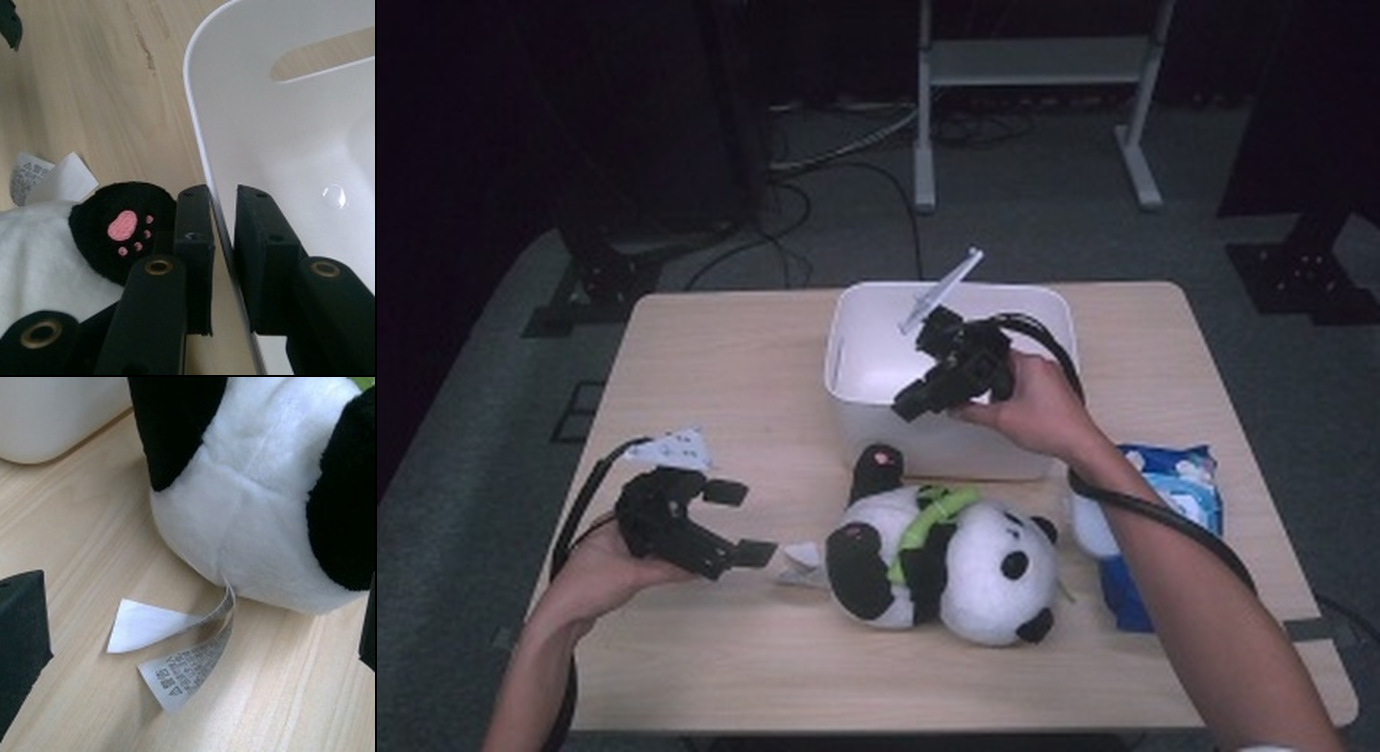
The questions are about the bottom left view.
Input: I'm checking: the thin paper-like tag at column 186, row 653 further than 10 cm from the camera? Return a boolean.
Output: True
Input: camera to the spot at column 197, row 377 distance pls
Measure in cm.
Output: ~15.8 cm
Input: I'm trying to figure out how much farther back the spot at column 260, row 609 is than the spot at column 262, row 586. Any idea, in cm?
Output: ~4.6 cm
